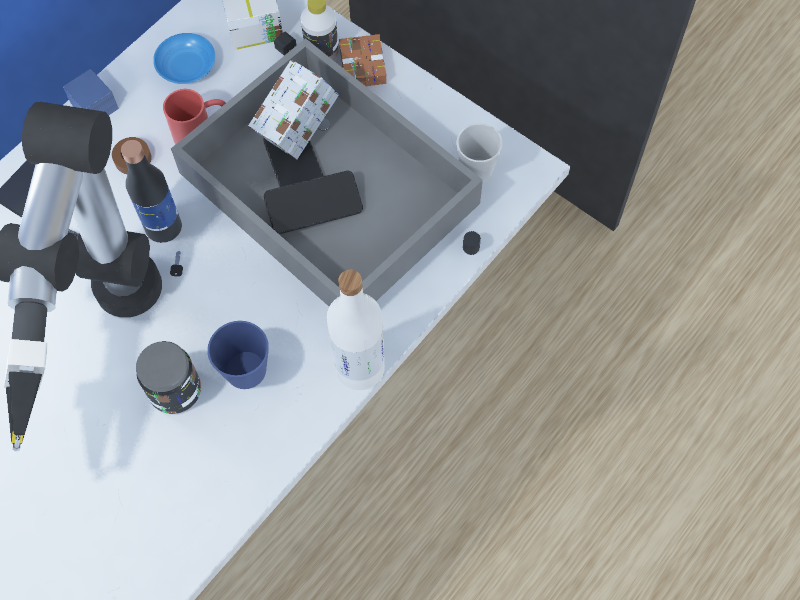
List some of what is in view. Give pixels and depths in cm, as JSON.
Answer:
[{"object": "bowl", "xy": [184, 58], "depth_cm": 196.4}, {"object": "bottle", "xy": [356, 334], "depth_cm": 152.7}]

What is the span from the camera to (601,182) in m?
2.41

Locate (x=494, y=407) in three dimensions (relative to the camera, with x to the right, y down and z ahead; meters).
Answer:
(0.197, 0.224, 2.353)

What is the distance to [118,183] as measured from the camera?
1863 millimetres

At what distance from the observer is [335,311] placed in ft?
4.99

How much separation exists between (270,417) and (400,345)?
0.23m

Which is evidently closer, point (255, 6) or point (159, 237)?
point (159, 237)

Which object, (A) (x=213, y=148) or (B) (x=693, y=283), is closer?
(A) (x=213, y=148)

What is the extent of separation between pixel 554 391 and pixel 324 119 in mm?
814

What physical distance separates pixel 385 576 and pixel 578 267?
0.80 meters

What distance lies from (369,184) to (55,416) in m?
0.61

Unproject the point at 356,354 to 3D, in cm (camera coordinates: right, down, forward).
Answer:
(-6.1, 7.6, 157.6)

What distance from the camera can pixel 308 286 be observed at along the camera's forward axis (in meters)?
1.77

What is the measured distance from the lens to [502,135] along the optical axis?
1.90 meters

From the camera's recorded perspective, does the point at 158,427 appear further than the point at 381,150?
No

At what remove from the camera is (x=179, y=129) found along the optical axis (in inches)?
71.88

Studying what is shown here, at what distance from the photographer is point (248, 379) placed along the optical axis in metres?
1.65

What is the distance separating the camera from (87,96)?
187.6 centimetres
